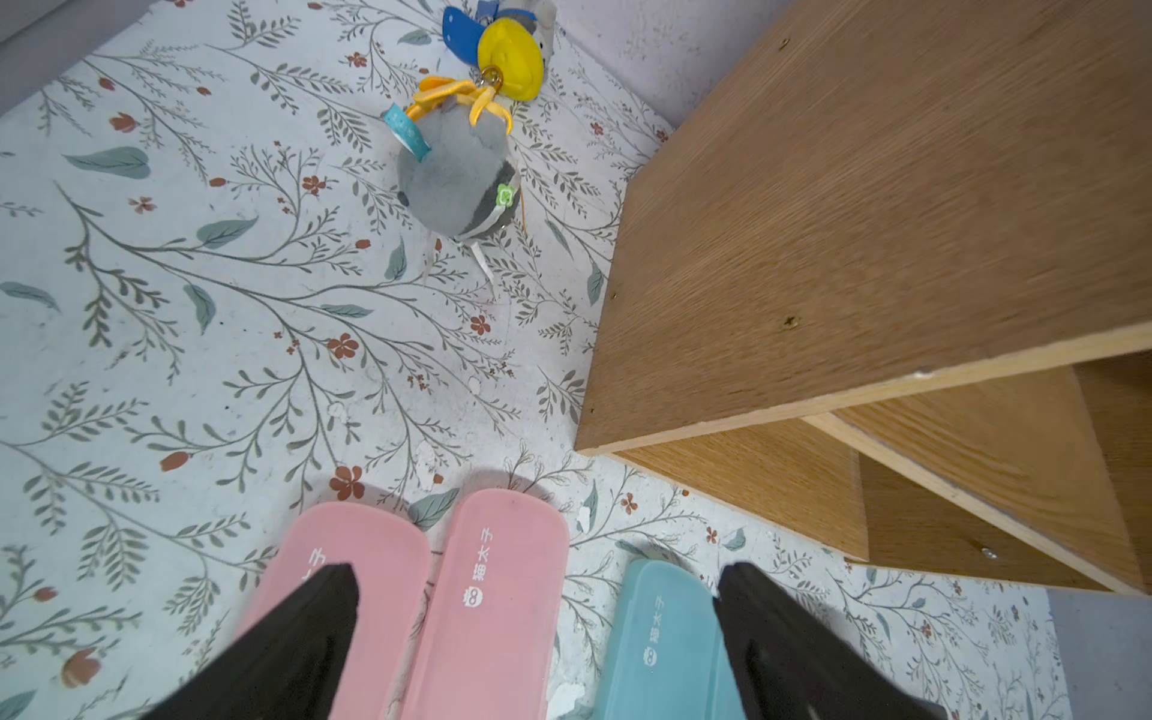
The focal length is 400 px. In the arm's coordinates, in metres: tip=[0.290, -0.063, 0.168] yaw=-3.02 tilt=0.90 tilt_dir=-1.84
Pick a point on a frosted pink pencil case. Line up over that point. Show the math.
Frosted pink pencil case: pixel (494, 611)
Spot straight below the gripper: (431, 541)
Offset right in the picture: about 0.036 m
Offset up in the picture: about -0.034 m
Picture right, in the arm's axes = (cos(yaw), sin(yaw)) = (cos(-3.02), sin(-3.02)) = (-0.993, -0.121)
Picture up, in the arm's axes = (-sin(yaw), cos(yaw)) = (0.121, -0.993)
Move = offset right * picture right + offset up * picture up = 0.036 * (-0.993, -0.121) + (-0.034) * (0.121, -0.993) = (-0.040, 0.029) m
Goal = tip + move = (0.290, -0.063) + (-0.040, 0.029) = (0.250, -0.034) m
Length of the move = sqrt((-0.040)^2 + 0.029^2) = 0.049 m
Lined up before the move (within 0.02 m)? 0.049 >= 0.02, so no
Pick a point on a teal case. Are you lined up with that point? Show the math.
Teal case: pixel (666, 678)
Spot straight below the gripper: (431, 541)
Offset right in the picture: about 0.159 m
Offset up in the picture: about -0.082 m
Picture right, in the arm's axes = (cos(yaw), sin(yaw)) = (cos(-3.02), sin(-3.02)) = (-0.993, -0.121)
Picture up, in the arm's axes = (-sin(yaw), cos(yaw)) = (0.121, -0.993)
Move = offset right * picture right + offset up * picture up = 0.159 * (-0.993, -0.121) + (-0.082) * (0.121, -0.993) = (-0.168, 0.062) m
Goal = tip + move = (0.290, -0.063) + (-0.168, 0.062) = (0.122, -0.001) m
Length of the move = sqrt((-0.168)^2 + 0.062^2) = 0.179 m
Lined up (within 0.02 m)? 0.179 >= 0.02, so no
